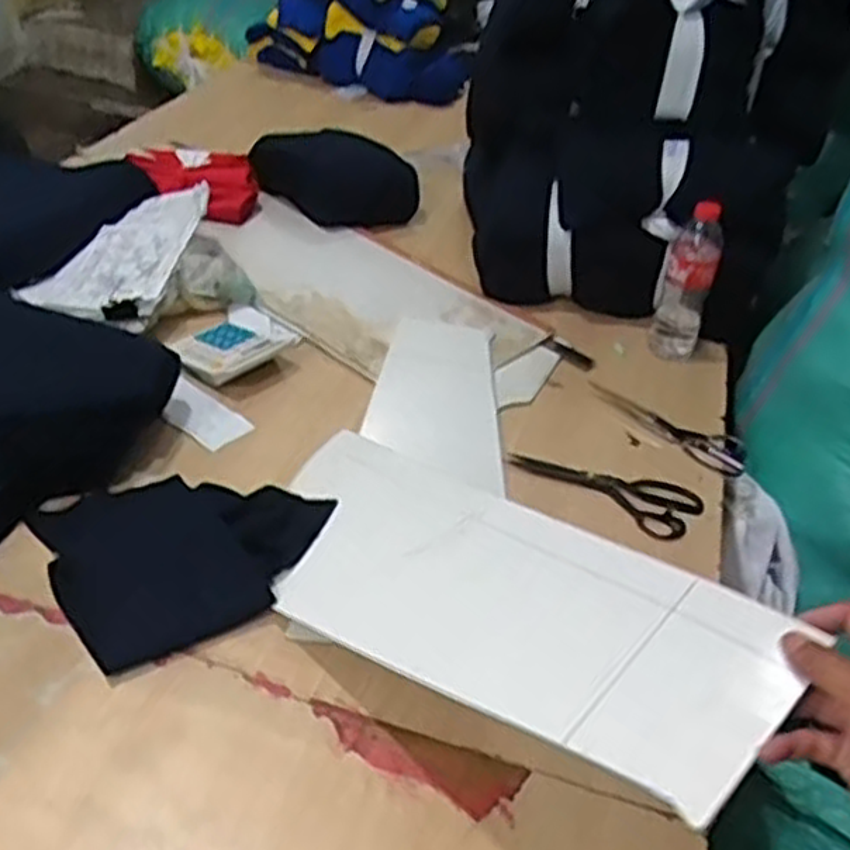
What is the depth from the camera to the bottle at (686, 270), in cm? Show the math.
Opposite edges: (709, 200), (665, 358)
True size parallel to the image plane ~ 22.4 cm
Size in the image = sqrt((709 - 665)**2 + (358 - 200)**2) = 164 px
Focal length ~ 910 px
Depth = focal length * true size / size in the image = 910 * 22.4 / 164 = 124.3 cm
